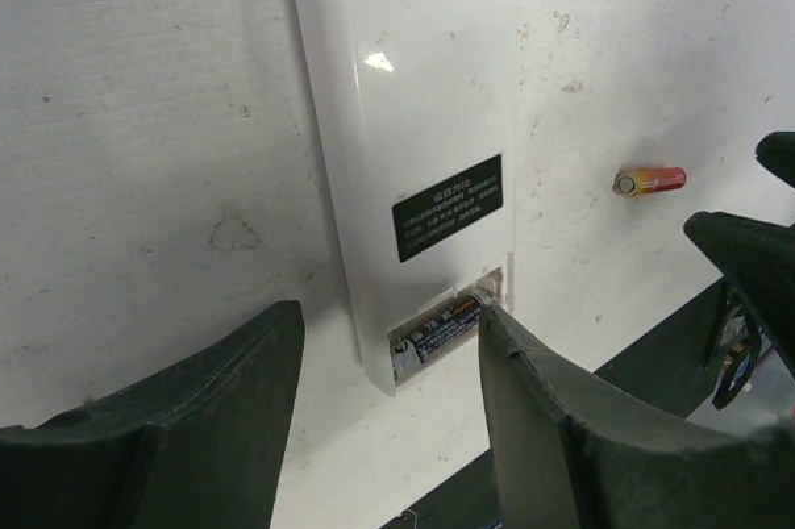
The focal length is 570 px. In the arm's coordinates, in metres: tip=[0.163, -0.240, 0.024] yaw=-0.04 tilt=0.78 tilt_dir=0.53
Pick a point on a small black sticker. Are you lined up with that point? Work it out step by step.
Small black sticker: pixel (432, 215)
Spot straight below the gripper: (383, 309)
Gap right in the image ≈ 0.015 m
Gap up in the image ≈ 0.025 m
Image right, in the arm's axes = (cos(yaw), sin(yaw)) = (cos(-0.04), sin(-0.04)) = (0.999, -0.040)
Image up, in the arm's axes = (-sin(yaw), cos(yaw)) = (0.040, 0.999)
Move = gap right × image right + gap up × image up = 0.015 × (0.999, -0.040) + 0.025 × (0.040, 0.999) = (0.016, 0.024) m
New position = tip + move = (0.163, -0.240) + (0.016, 0.024) = (0.179, -0.216) m
Length of the move = √(0.016² + 0.024²) = 0.029 m
Lined up (within 0.02 m)? 0.029 ≥ 0.02, so no
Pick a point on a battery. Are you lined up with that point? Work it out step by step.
Battery: pixel (637, 182)
Spot straight below the gripper: (383, 309)
Gap right in the image ≈ 0.135 m
Gap up in the image ≈ -0.001 m
Image right, in the arm's axes = (cos(yaw), sin(yaw)) = (cos(-0.04), sin(-0.04)) = (0.999, -0.040)
Image up, in the arm's axes = (-sin(yaw), cos(yaw)) = (0.040, 0.999)
Move = gap right × image right + gap up × image up = 0.135 × (0.999, -0.040) + (-0.001) × (0.040, 0.999) = (0.135, -0.006) m
New position = tip + move = (0.163, -0.240) + (0.135, -0.006) = (0.298, -0.246) m
Length of the move = √(0.135² + (-0.006)²) = 0.135 m
Lined up (within 0.02 m)? 0.135 ≥ 0.02, so no
